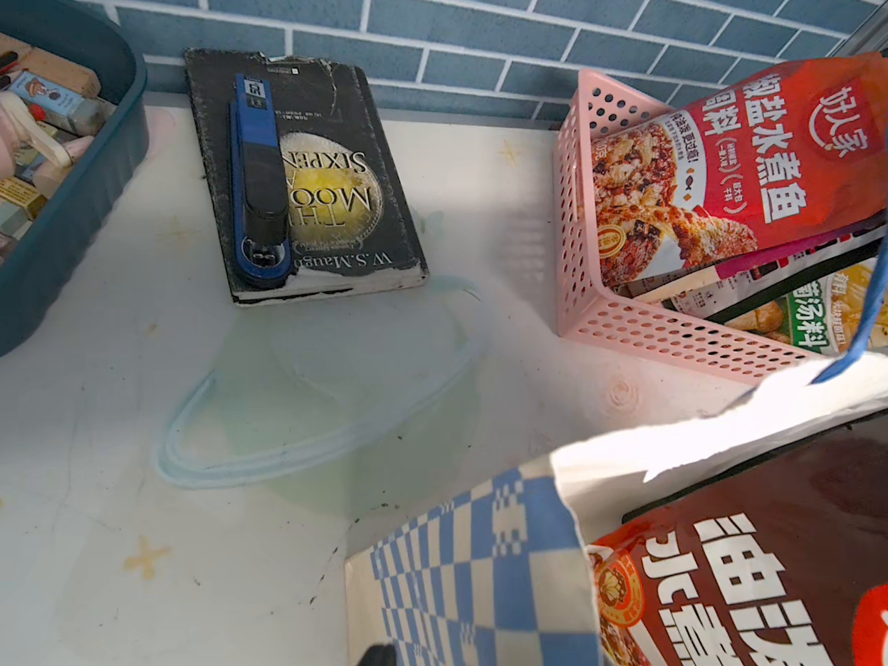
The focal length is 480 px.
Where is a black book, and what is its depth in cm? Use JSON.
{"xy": [357, 245], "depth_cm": 38.1}
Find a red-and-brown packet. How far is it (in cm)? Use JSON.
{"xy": [760, 167], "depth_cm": 39.0}
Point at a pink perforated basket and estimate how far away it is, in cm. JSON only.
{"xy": [613, 322], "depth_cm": 42.1}
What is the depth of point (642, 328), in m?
0.43
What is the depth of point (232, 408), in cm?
32.4
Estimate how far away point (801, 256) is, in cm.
39.8
